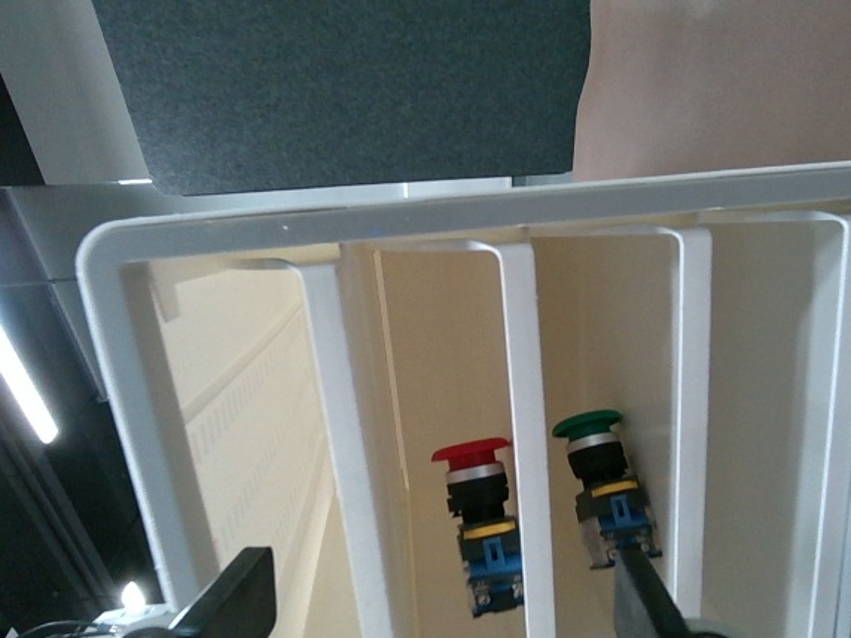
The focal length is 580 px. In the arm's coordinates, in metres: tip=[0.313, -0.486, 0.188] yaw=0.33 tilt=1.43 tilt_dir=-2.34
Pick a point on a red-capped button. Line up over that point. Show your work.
Red-capped button: at (479, 521)
Going straight down, the gripper lands: right of the picture
Error right in the picture ≈ -0.083 m
Error up in the picture ≈ -0.068 m
Picture right, in the arm's axes = (cos(yaw), sin(yaw)) = (cos(0.33), sin(0.33)) = (0.946, 0.324)
Picture up, in the arm's axes = (-sin(yaw), cos(yaw)) = (-0.324, 0.946)
Move = error right * picture right + error up * picture up = -0.083 * (0.946, 0.324) + (-0.068) * (-0.324, 0.946) = (-0.056, -0.091) m
New position = tip + move = (0.313, -0.486) + (-0.056, -0.091) = (0.257, -0.577) m
Distance to move = sqrt((-0.056)^2 + (-0.091)^2) = 0.107 m
Lined up already (within 0.02 m)? 0.107 >= 0.02, so no
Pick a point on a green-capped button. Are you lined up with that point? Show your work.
Green-capped button: at (603, 491)
Going straight down, the gripper lands: right of the picture
Error right in the picture ≈ -0.092 m
Error up in the picture ≈ -0.068 m
Picture right, in the arm's axes = (cos(yaw), sin(yaw)) = (cos(0.33), sin(0.33)) = (0.946, 0.324)
Picture up, in the arm's axes = (-sin(yaw), cos(yaw)) = (-0.324, 0.946)
Move = error right * picture right + error up * picture up = -0.092 * (0.946, 0.324) + (-0.068) * (-0.324, 0.946) = (-0.065, -0.094) m
New position = tip + move = (0.313, -0.486) + (-0.065, -0.094) = (0.248, -0.580) m
Distance to move = sqrt((-0.065)^2 + (-0.094)^2) = 0.114 m
Lined up (within 0.02 m)? 0.114 >= 0.02, so no
